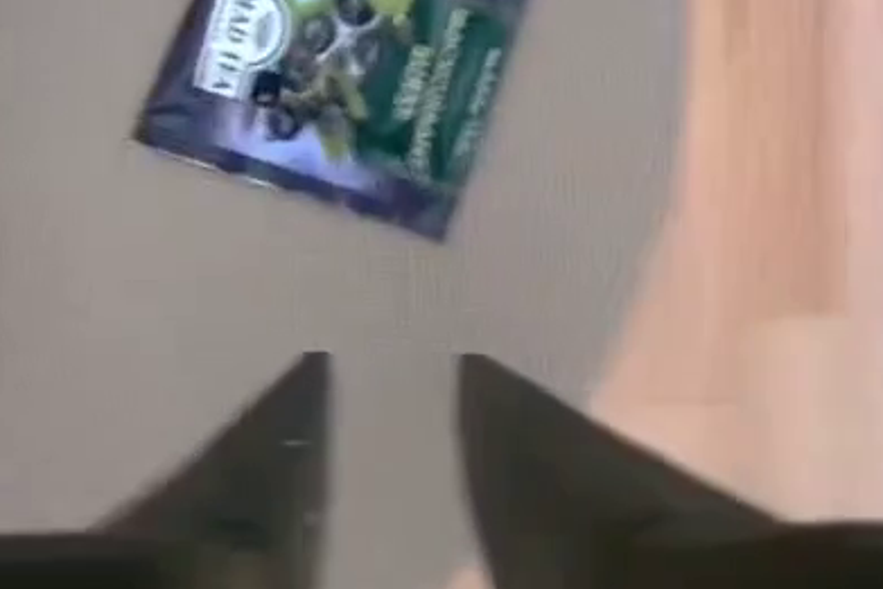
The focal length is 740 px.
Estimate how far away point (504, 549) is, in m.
0.086
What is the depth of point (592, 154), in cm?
17.0
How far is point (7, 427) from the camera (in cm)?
18.2
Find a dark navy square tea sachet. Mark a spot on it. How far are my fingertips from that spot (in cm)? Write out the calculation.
Where the fingertips would meet: at (404, 385), depth ≈ 10.9 cm
Dark navy square tea sachet: at (326, 86), depth ≈ 16.6 cm
Forward = object depth − fingertip depth = 16.6 − 10.9 = 5.7 cm
Right of the fingertips ≈ -1.2 cm
Down from the fingertips ≈ -5.8 cm
Distance = √(forward² + right² + down²) = √(5.7² + (-1.2)² + (-5.8)²) = 8.2 cm
